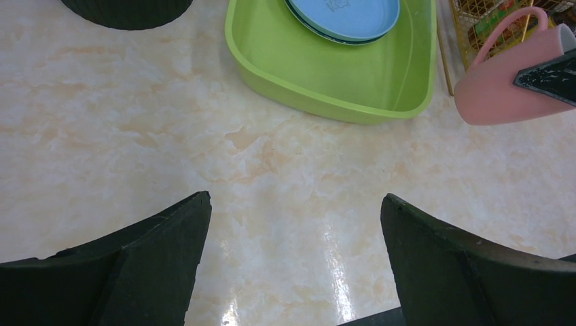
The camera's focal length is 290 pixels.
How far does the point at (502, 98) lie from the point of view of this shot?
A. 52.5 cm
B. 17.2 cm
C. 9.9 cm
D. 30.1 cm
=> D
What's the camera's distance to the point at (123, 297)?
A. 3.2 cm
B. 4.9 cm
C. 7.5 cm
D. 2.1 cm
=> C
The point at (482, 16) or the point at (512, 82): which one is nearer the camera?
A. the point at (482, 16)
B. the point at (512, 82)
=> B
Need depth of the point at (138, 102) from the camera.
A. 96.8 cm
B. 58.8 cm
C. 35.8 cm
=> C
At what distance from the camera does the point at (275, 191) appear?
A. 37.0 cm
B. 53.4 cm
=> A
